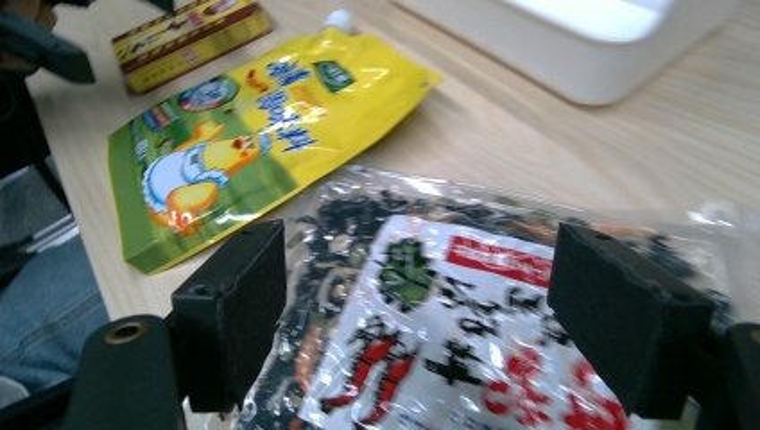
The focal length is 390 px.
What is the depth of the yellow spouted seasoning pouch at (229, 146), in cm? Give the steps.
True span ≈ 20.1 cm
Edge pixels: (119, 213), (392, 49)
Apparent span = √((392 - 119)² + (213 - 49)²) = 318 px
Distance = focal length · true span / apparent span = 390 · 20.1 / 318 = 24.7 cm
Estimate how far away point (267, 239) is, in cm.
8.7
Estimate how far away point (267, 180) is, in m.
0.217
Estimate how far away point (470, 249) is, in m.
0.174
